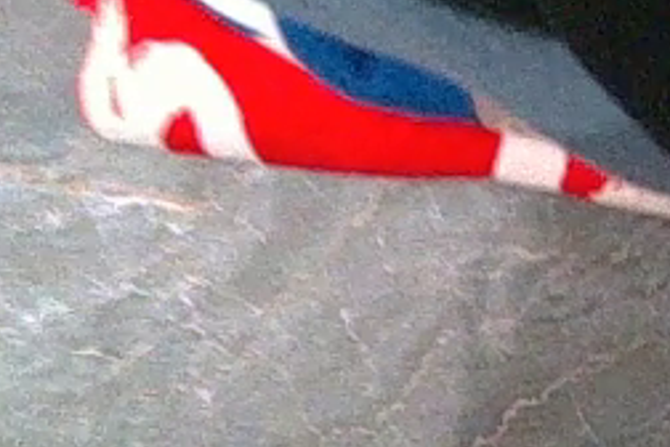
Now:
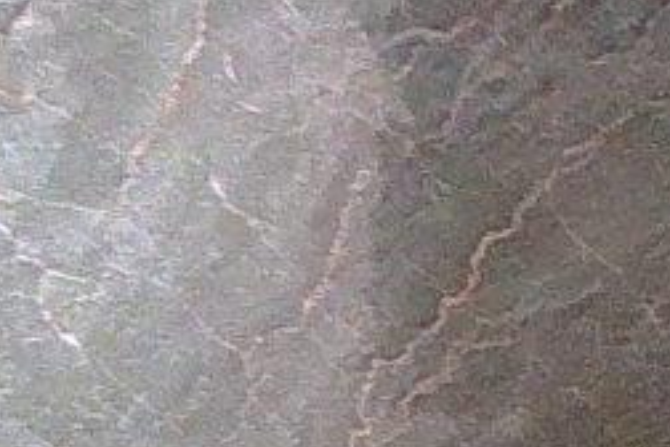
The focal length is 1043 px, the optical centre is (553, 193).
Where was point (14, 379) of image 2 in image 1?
[152, 412]
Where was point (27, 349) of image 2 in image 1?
[171, 393]
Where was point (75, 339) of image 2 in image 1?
[208, 395]
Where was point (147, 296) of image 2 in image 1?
[270, 378]
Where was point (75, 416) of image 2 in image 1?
out of view
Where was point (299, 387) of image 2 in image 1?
out of view
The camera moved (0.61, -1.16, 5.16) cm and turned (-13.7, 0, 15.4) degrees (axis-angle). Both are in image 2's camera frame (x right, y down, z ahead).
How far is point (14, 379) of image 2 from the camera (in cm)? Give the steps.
Match in image 1: (152, 412)
Lens distortion: small
Without the rotation = (152, 412) rotated by (13.7, 0, -15.4) degrees = (202, 257)
Parallax in x = 202 - 14 = 188 px
Pixels from centre = 202 - 553 = -351 px
Depth = (focal length * move right - pixels from centre * move ahead) / parallax = (1043 * 0.61 - (-351) * 5.16) / 188 = (636.23 - (-1811.16)) / 188 = 2447.39 / 188 = 13.0 cm
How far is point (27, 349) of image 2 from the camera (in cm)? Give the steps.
Match in image 1: (171, 393)
Lens distortion: small
Without the rotation = (171, 393) rotated by (13.7, 0, -15.4) degrees = (214, 235)
Parallax in x = 214 - 27 = 187 px
Pixels from centre = 214 - 553 = -339 px
Depth = (focal length * move right - pixels from centre * move ahead) / parallax = (1043 * 0.61 - (-339) * 5.16) / 187 = (636.23 - (-1749.24)) / 187 = 2385.47 / 187 = 12.8 cm
